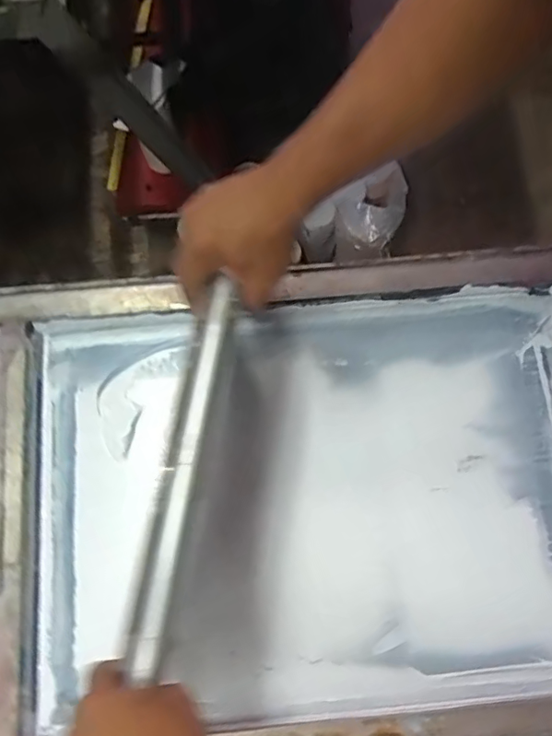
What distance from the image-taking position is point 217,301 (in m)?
0.429

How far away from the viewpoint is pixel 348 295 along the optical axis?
569 mm

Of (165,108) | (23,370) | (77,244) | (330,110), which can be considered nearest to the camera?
(330,110)

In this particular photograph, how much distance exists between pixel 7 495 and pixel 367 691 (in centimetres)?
38.4

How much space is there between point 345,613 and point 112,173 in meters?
1.268

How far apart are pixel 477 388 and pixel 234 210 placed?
11.66 inches

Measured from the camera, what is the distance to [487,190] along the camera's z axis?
5.157 ft

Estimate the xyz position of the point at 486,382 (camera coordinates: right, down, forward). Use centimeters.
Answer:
(22.1, 1.9, 53.2)

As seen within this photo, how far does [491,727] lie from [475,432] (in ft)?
0.909

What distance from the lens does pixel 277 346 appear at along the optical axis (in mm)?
566

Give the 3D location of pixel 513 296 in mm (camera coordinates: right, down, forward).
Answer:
(259, -71, 570)

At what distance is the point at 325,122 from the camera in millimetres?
390

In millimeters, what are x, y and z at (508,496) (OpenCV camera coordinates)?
(231, 129, 478)

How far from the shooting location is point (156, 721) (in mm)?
263

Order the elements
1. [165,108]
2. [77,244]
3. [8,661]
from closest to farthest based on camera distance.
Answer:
[8,661]
[165,108]
[77,244]

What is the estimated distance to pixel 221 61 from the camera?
1478 millimetres

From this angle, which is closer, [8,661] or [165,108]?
[8,661]

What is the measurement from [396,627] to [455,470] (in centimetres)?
16.6

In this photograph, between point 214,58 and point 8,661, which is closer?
point 8,661

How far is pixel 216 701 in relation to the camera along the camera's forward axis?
1.347 feet

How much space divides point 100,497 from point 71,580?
84mm

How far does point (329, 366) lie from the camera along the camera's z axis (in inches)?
21.77

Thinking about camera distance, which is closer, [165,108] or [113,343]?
[113,343]
